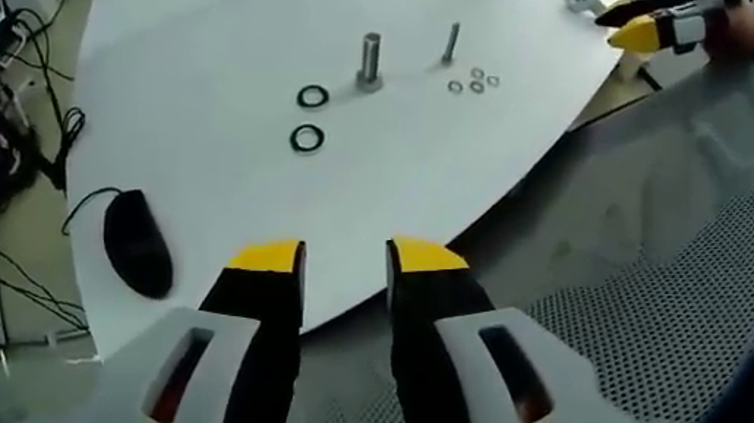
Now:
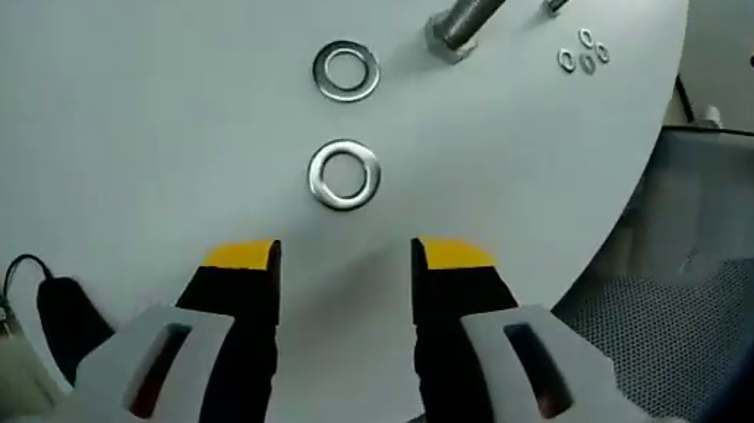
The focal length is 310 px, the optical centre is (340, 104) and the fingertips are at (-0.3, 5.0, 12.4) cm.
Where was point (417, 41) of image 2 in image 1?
[352, 81]
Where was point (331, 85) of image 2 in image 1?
[304, 105]
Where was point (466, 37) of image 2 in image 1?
[373, 76]
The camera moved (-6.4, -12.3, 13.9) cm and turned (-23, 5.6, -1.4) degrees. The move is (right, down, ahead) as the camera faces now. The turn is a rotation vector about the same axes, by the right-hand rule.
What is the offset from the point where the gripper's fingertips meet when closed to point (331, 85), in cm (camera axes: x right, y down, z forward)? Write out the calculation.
Same point in image 1: (304, 105)
Lens distortion: small
Without the rotation = (304, 105) rotated by (23, -5.6, 1.4) degrees = (270, -29)
Disparity in y = -29 - 85 = -114 px
Pixels from centre = -29 - 104 = -133 px
Depth = (focal length * move down - pixels from centre * move ahead) / disparity = (310 * (-12.3) - (-133) * 13.9) / (-114) = (-3813 - (-1848.7)) / (-114) = -1964.3 / (-114) = 17.2 cm
Right of the camera = (x - centre x) * depth / focal length = (331 - 340) * 17.2 / 310 = -0.5 cm
Down from the camera = (y - centre y) * depth / focal length = (85 - 104) * 17.2 / 310 = -1.1 cm
Offset = (right, down, depth) - fingertips = (-0.5, -1.1, 17.2) - (-0.3, 5.0, 12.4) = (-0.2, -6.1, 4.8) cm
Would the fingertips close on that exact spot? no
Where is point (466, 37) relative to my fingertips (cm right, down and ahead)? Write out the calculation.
Same point in image 1: (373, 76)
Lens distortion: too large to triangulate
Depth: about 15.8 cm
Right of the camera: about 6.9 cm
Down from the camera: about -3.7 cm
Offset = (right, down, depth) - fingertips = (6.9, -3.7, 15.8) - (-0.3, 5.0, 12.4) = (7.2, -8.7, 3.4) cm
Would the fingertips close on that exact spot? no
